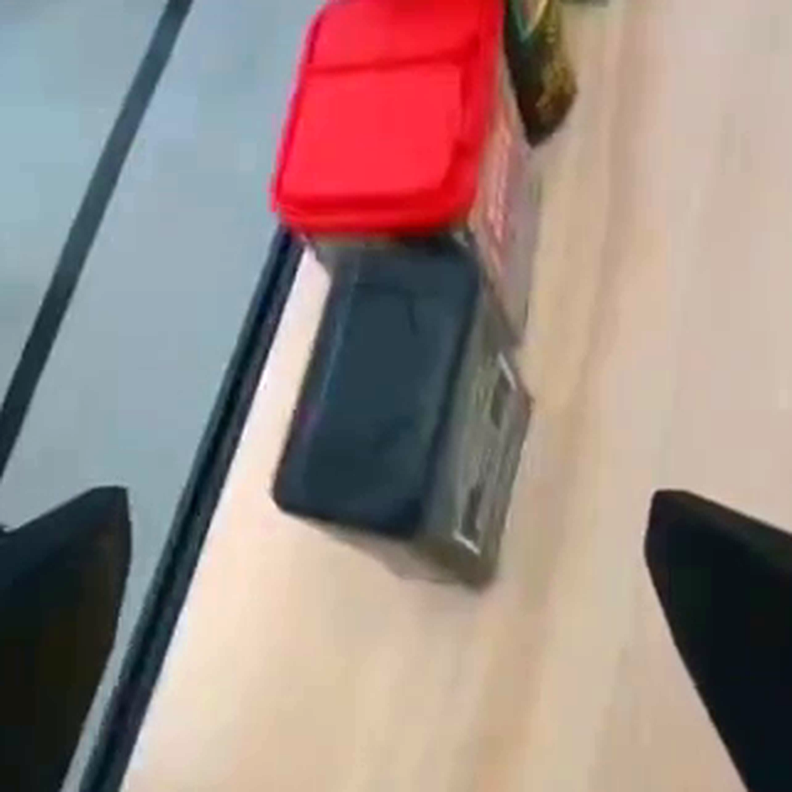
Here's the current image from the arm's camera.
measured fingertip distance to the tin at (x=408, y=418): 44 millimeters
